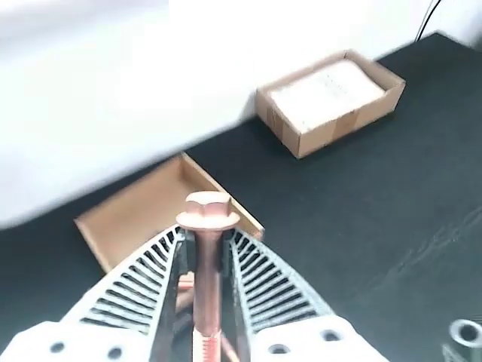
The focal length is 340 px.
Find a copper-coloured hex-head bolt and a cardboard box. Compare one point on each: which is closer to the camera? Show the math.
Copper-coloured hex-head bolt: at (208, 216), depth ~ 12.4 cm
Cardboard box: at (302, 143), depth ~ 48.5 cm
Comparison: 12.4 < 48.5
Answer: copper-coloured hex-head bolt
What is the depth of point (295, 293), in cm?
9.3
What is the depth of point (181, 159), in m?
0.496
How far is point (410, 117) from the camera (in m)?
0.536
